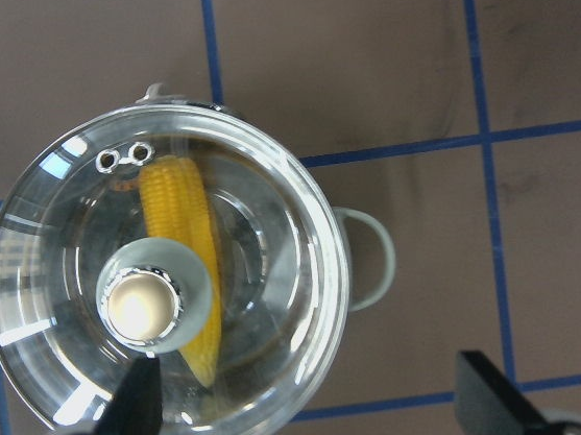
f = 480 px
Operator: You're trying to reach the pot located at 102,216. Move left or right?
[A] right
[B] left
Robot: [B]
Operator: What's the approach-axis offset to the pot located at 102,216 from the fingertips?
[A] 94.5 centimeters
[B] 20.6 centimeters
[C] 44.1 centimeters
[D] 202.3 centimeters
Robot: [B]
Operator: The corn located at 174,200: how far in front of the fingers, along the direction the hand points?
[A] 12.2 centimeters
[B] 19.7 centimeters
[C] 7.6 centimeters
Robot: [B]
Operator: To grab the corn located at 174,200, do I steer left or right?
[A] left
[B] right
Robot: [A]
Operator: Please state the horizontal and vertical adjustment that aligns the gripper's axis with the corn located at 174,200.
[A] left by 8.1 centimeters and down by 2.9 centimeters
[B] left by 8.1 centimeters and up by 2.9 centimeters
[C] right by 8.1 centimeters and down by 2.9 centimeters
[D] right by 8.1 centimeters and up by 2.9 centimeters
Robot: [B]
